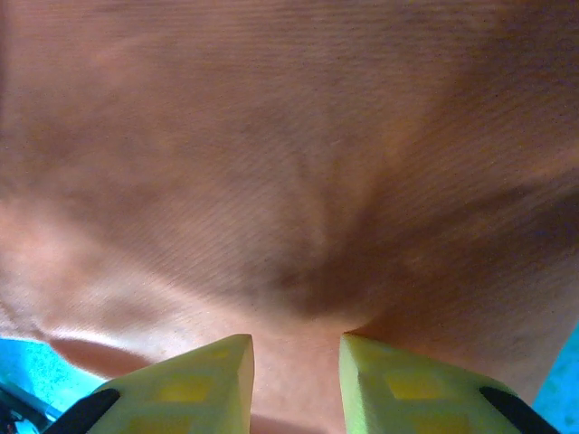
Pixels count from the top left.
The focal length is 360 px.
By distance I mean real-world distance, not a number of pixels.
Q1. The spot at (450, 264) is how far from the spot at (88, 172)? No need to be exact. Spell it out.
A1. twelve centimetres

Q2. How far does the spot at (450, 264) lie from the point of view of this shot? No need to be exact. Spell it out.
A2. eight centimetres

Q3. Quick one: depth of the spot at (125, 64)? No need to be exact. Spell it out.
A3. ten centimetres

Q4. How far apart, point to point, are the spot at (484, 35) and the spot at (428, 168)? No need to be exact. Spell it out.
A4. three centimetres

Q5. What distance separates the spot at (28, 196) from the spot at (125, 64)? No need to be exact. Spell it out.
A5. eight centimetres

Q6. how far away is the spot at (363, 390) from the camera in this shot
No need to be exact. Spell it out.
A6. seven centimetres

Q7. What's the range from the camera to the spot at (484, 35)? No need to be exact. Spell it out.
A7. seven centimetres

